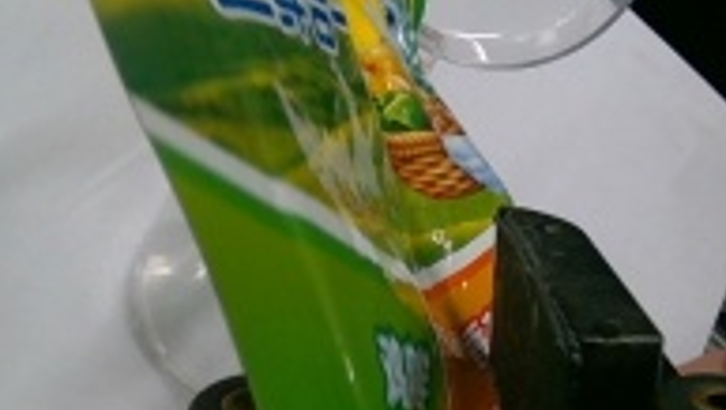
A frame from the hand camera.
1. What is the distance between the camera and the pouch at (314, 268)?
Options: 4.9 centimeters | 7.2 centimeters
7.2 centimeters
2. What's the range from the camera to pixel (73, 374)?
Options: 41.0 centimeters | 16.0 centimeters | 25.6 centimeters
25.6 centimeters
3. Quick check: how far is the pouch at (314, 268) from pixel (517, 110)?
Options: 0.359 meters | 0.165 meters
0.359 meters
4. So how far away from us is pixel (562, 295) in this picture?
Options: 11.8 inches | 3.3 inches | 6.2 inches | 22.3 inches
3.3 inches
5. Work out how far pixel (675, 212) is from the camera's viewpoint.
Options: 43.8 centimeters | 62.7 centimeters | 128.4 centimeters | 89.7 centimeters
43.8 centimeters
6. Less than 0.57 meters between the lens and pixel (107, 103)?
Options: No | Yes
Yes
